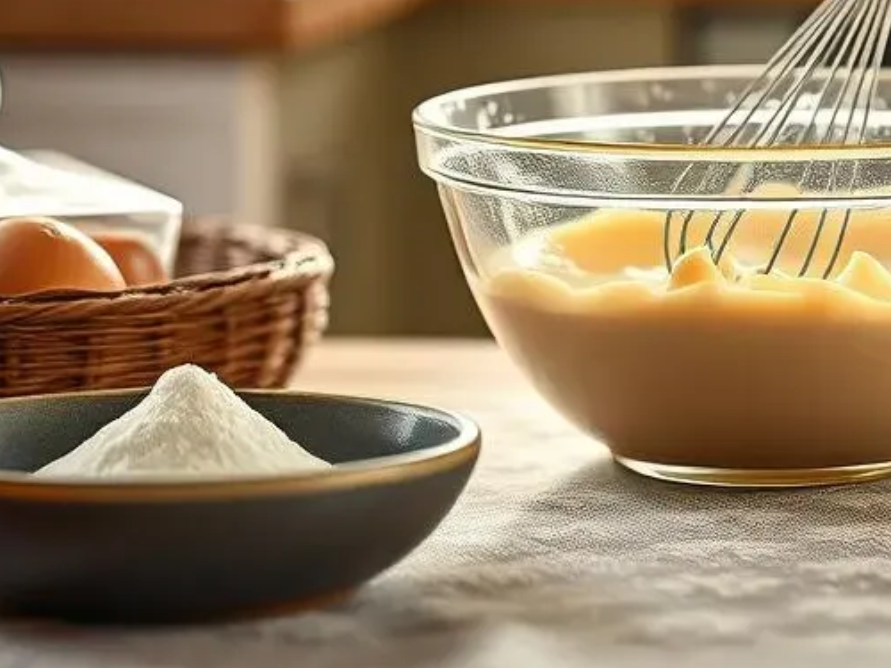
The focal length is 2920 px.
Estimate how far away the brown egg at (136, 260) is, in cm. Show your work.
Edges: (96, 236), (165, 282)
Physical span ≈ 3.3 cm
Span in pixels = √((165 - 96)² + (282 - 236)²) = 83 px
Depth = focal length · physical span / span in pixels = 2920 · 3.3 / 83 = 116.1 cm
